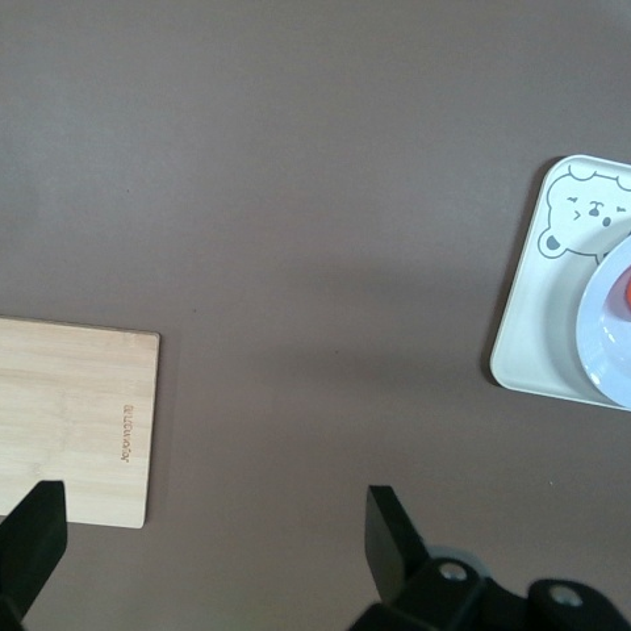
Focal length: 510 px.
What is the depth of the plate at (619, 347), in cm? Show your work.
True size ≈ 19.0 cm
Edge pixels: (620, 242), (620, 405)
Apparent size = 405 - 242 = 163 px
Depth = focal length × true size / apparent size = 510 × 19.0 / 163 = 59.4 cm
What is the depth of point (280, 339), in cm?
57.8
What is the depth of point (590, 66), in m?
0.533
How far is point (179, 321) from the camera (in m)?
0.570
